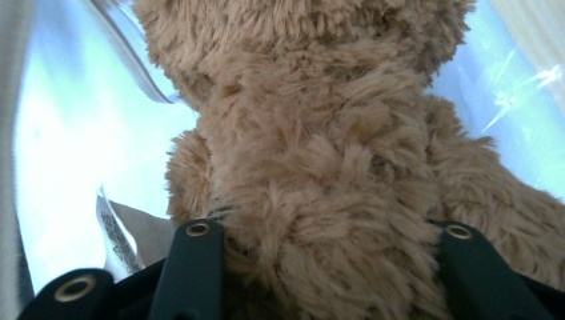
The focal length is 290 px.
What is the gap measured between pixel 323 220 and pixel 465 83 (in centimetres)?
24.0

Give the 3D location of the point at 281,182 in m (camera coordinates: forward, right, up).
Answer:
(0.078, 0.000, -0.006)

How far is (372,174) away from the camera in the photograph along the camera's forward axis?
0.261ft

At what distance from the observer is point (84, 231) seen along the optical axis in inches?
11.31

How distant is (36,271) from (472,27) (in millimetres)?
474

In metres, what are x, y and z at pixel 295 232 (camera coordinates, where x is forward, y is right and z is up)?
(0.072, 0.003, -0.018)

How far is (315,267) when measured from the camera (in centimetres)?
6.8

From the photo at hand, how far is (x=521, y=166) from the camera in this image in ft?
0.752

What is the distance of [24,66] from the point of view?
32.6 centimetres

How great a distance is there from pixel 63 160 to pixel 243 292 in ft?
1.058

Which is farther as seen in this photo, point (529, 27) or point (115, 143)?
point (115, 143)

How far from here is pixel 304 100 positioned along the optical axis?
0.084 meters

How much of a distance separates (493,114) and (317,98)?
226mm

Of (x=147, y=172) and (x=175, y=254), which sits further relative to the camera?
(x=147, y=172)

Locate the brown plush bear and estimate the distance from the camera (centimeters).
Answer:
(320, 174), 7.7 centimeters

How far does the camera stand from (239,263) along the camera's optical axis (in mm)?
72

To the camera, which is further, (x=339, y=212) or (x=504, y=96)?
(x=504, y=96)

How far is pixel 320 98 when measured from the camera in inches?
3.31
